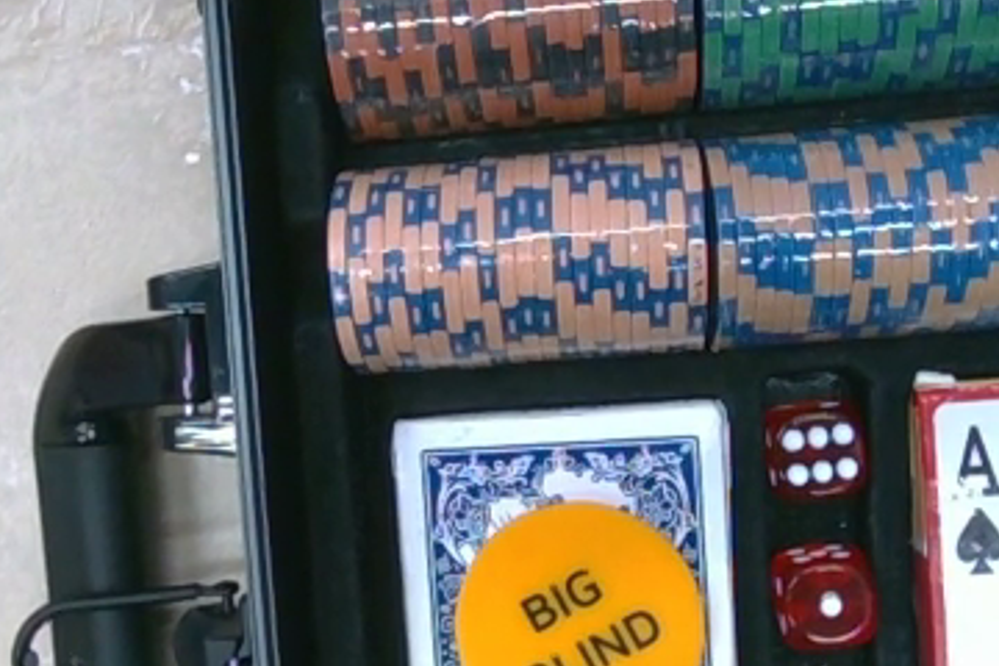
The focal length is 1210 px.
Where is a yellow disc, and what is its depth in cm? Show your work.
Location: (584, 598)
Edges: (456, 627), (703, 627)
Size in pixels = 703 - 456 = 247 px
Real size ≈ 4.8 cm
Distance from the camera = focal length × real size / size in pixels = 1210 × 4.8 / 247 = 23.5 cm
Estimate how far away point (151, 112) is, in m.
0.272
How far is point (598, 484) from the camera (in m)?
0.237
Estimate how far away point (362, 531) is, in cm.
23.3
